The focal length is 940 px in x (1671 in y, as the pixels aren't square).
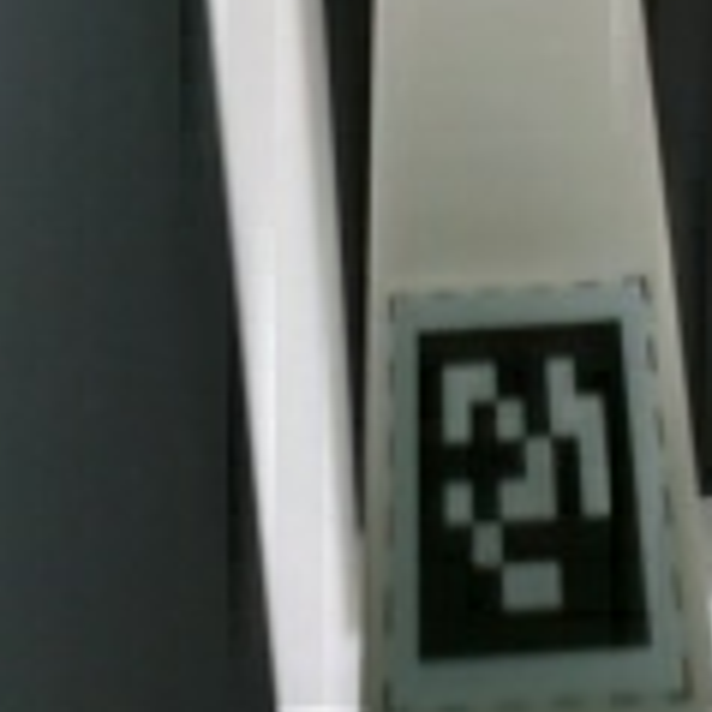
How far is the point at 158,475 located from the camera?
0.292 meters

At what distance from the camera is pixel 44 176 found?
0.272 m

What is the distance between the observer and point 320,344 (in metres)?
0.244

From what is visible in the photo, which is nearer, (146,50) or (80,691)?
(146,50)

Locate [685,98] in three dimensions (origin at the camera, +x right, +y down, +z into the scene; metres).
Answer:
(0.088, -0.039, 0.245)

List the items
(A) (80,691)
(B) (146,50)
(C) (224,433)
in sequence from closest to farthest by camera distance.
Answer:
(B) (146,50) < (C) (224,433) < (A) (80,691)

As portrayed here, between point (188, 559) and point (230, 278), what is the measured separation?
0.056 m

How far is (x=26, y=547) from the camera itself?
0.996ft

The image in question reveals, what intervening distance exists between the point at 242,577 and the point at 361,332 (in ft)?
0.201

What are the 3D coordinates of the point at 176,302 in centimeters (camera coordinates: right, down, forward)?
(-5.0, -0.9, 27.7)

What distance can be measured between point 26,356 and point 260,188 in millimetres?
91

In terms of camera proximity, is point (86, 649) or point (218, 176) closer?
point (218, 176)

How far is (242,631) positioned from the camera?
0.304 meters

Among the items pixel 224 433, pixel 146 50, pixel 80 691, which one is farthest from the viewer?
pixel 80 691

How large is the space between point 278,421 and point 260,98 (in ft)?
0.158

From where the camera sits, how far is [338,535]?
0.838 ft

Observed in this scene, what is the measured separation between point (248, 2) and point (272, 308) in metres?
0.043

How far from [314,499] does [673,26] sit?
0.118 meters

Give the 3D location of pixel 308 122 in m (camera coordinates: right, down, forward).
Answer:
(-0.011, -0.032, 0.232)

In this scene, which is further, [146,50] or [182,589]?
[182,589]

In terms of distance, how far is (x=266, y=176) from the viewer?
0.764ft

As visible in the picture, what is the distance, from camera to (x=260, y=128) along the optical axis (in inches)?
9.05

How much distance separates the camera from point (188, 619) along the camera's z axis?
0.305 metres
